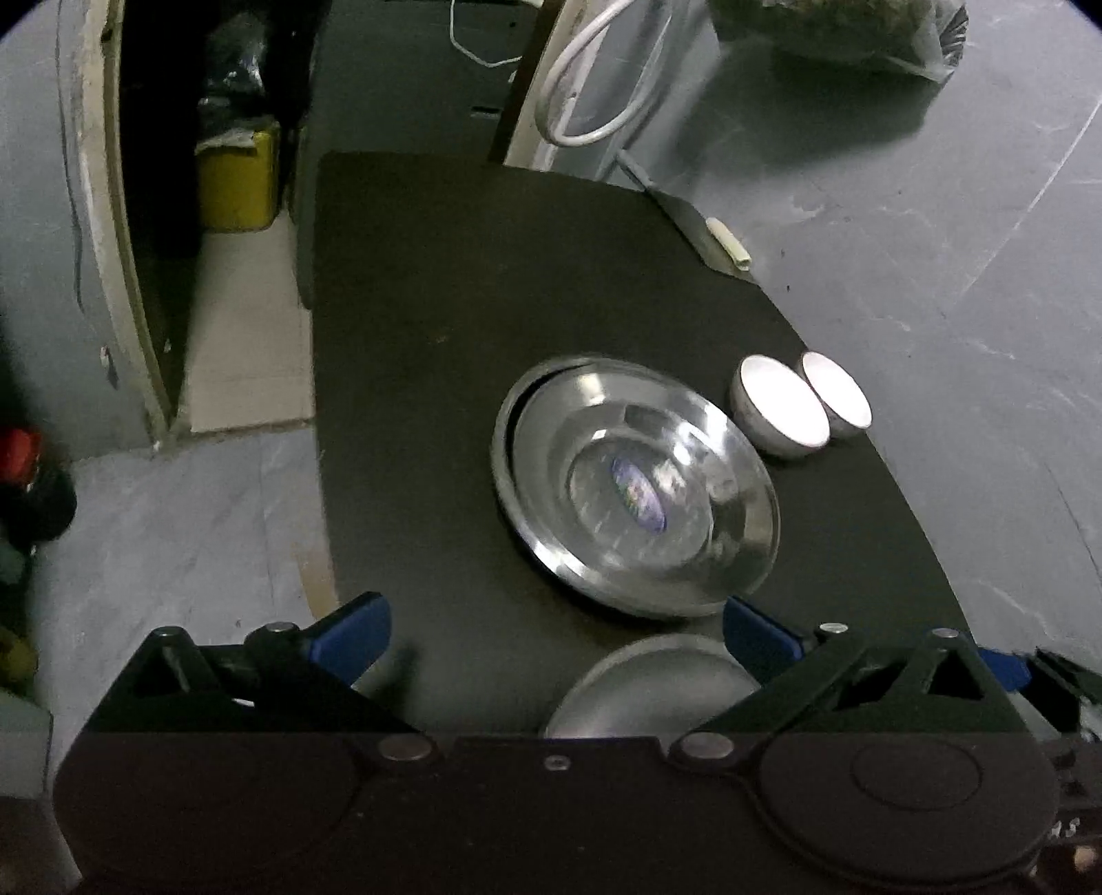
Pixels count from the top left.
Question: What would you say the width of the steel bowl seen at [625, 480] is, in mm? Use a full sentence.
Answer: In reality, the steel bowl seen at [625, 480] is 165 millimetres wide.

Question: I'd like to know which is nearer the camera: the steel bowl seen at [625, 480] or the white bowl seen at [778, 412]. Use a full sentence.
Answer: For the steel bowl seen at [625, 480] versus the white bowl seen at [778, 412], closer to the camera is the steel bowl.

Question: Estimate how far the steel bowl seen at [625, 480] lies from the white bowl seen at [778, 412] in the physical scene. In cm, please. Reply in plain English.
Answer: Straight-line distance, the white bowl seen at [778, 412] to the steel bowl seen at [625, 480]: 14.2 centimetres.

